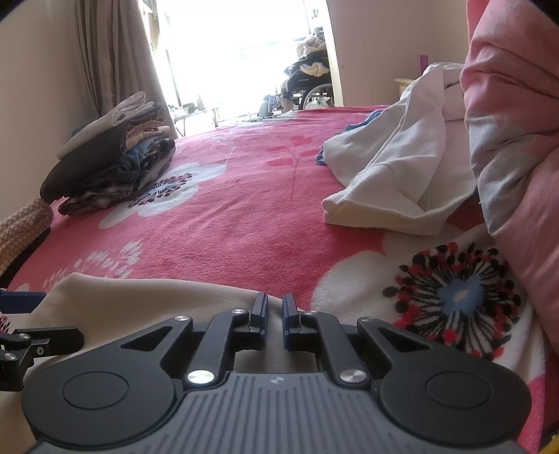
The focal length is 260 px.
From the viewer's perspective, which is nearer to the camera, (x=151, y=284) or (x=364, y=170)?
(x=151, y=284)

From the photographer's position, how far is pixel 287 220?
0.27 meters

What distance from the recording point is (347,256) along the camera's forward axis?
8.28 inches

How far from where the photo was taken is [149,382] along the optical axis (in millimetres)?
50

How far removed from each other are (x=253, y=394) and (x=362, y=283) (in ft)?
0.49

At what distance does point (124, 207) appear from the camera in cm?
41.0

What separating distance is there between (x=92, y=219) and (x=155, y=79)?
1.41 m

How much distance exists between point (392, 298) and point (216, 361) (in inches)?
5.56

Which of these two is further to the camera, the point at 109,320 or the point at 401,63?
the point at 401,63

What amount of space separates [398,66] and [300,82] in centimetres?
83.5

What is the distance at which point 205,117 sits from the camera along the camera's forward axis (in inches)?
83.38

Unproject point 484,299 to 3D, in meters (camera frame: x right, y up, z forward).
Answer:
(0.149, -0.043, 0.141)

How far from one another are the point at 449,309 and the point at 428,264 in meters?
0.04

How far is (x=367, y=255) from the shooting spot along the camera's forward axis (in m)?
0.21

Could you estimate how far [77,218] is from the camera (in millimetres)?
438

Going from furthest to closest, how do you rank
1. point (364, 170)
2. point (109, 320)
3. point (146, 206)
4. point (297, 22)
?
1. point (297, 22)
2. point (146, 206)
3. point (364, 170)
4. point (109, 320)

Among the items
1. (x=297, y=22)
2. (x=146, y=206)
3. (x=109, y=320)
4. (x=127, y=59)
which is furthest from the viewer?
(x=297, y=22)

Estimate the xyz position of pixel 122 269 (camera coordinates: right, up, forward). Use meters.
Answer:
(-0.167, -0.031, 0.244)

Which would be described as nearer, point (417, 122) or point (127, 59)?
point (417, 122)

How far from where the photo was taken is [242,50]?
233.7cm

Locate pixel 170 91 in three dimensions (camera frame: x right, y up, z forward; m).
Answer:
(-1.023, 1.427, 2.040)

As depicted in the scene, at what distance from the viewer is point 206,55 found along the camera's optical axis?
2220 mm

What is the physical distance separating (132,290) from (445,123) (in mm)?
344
